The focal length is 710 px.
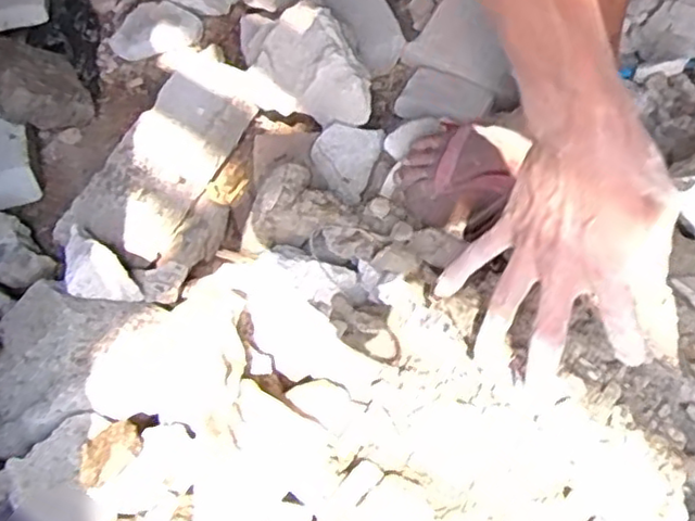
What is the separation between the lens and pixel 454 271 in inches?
18.45

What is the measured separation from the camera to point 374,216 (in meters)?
0.640

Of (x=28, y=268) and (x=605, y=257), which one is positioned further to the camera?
(x=28, y=268)

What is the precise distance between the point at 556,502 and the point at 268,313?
0.306 metres

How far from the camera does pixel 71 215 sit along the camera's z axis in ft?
2.399

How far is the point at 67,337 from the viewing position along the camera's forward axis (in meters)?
0.622

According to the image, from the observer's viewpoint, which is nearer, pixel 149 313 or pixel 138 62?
pixel 149 313

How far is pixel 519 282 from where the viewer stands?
44.1 centimetres

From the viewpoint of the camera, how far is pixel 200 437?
0.589 m

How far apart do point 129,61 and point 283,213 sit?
0.389 metres

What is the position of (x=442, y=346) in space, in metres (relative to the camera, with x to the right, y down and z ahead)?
(0.072, 0.065, 0.540)

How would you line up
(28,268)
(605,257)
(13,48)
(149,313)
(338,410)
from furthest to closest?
(13,48) → (28,268) → (149,313) → (338,410) → (605,257)

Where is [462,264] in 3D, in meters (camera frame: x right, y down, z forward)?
(0.075, 0.002, 0.466)

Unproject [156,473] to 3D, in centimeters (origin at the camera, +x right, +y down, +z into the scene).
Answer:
(-15.6, 17.5, 58.3)

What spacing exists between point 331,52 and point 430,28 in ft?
0.522

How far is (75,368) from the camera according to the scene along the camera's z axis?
60.9cm

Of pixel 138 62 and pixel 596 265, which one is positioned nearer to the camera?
pixel 596 265

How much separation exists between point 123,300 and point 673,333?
0.484m

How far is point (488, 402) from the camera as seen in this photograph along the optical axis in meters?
0.513

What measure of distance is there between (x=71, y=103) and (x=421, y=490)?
608 millimetres

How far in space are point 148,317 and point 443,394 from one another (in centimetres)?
29.2

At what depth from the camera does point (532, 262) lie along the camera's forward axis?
434 mm

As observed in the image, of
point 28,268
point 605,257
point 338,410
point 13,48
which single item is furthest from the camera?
point 13,48
